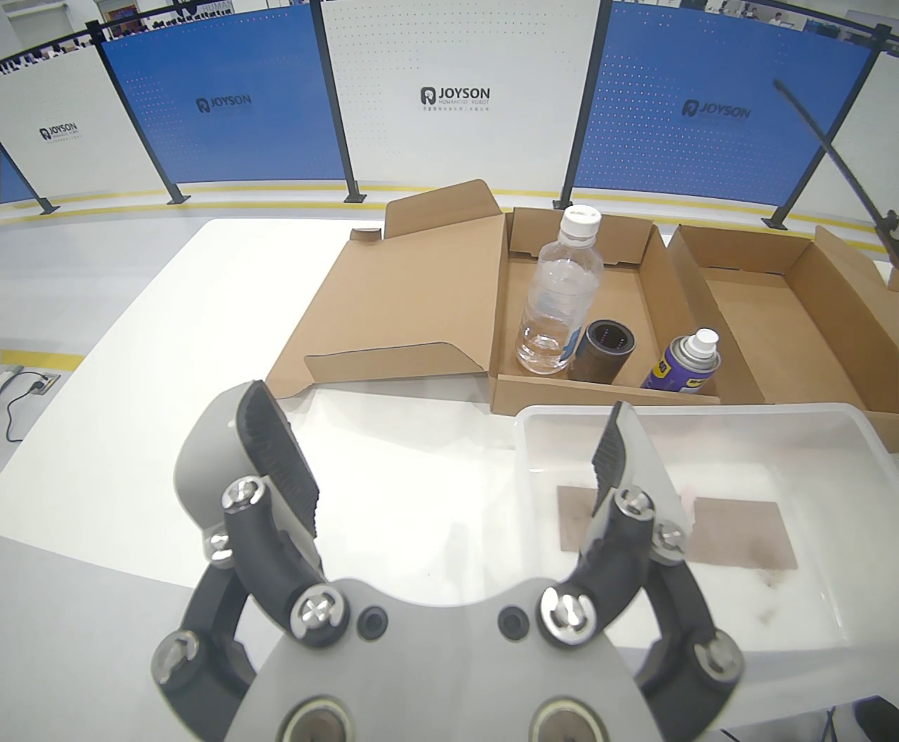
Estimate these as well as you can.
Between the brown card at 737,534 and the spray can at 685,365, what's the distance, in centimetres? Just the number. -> 16.4
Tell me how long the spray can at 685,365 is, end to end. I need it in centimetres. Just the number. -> 6.3
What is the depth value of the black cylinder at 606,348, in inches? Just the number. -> 13.0
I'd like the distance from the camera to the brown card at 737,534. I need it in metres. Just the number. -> 0.290
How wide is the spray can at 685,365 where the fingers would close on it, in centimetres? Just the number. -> 4.4
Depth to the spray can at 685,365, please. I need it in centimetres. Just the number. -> 28.8
